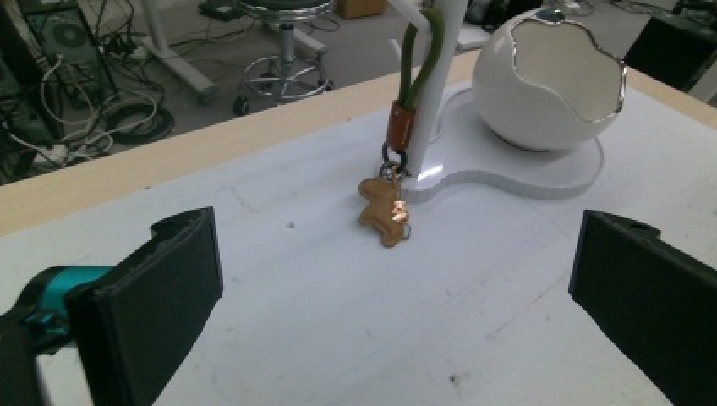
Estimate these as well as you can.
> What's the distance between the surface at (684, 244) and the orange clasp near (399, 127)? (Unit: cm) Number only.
27
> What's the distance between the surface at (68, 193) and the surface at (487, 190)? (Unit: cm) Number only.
36
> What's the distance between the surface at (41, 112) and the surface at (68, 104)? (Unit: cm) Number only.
13
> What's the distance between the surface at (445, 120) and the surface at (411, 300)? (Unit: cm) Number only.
21
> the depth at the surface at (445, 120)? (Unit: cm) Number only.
38
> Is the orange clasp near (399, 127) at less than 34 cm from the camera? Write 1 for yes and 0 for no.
1
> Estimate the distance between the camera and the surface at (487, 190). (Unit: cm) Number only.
34
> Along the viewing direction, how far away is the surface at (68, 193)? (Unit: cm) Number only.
30
